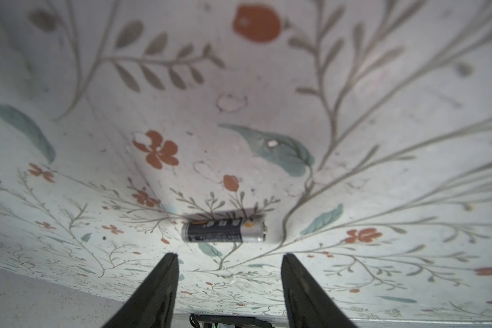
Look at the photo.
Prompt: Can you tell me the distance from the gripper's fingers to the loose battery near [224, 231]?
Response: 2.0 cm

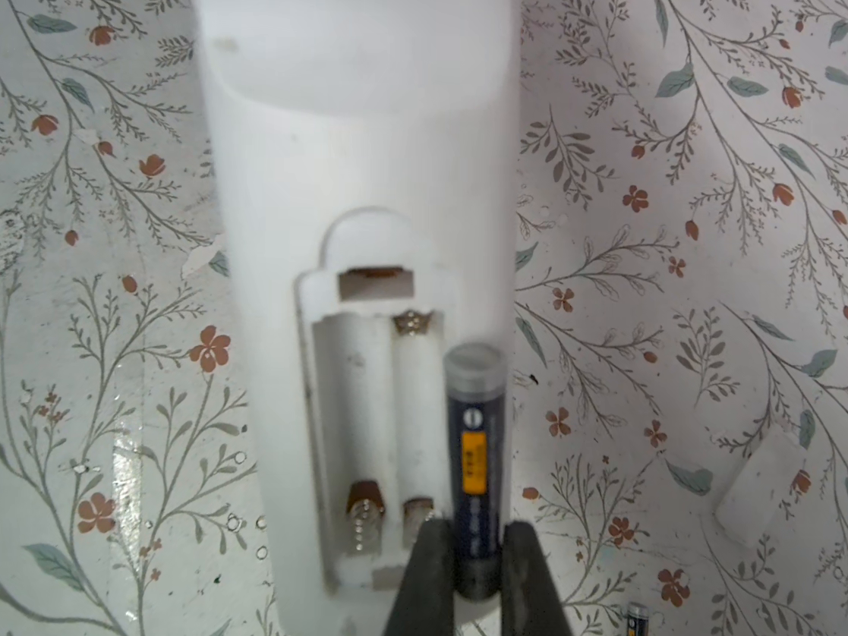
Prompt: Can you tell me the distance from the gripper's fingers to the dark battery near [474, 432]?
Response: 2.7 cm

